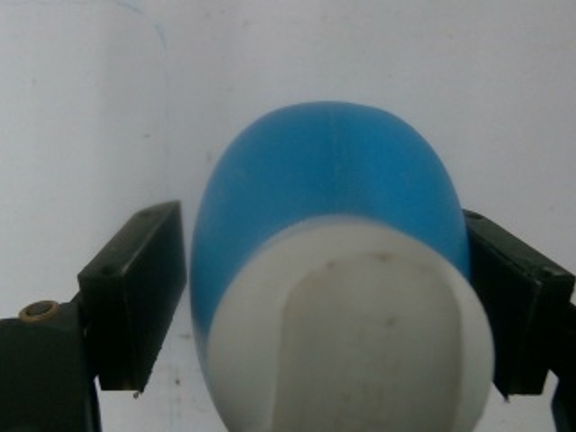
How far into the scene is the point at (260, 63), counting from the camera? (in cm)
22.0 centimeters
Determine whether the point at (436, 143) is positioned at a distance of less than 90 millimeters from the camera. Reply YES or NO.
NO
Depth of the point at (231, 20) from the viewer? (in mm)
217 millimeters
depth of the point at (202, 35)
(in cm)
21.8 centimeters
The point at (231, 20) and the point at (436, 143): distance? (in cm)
13.5 centimeters
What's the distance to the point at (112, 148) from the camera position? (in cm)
22.7 centimeters
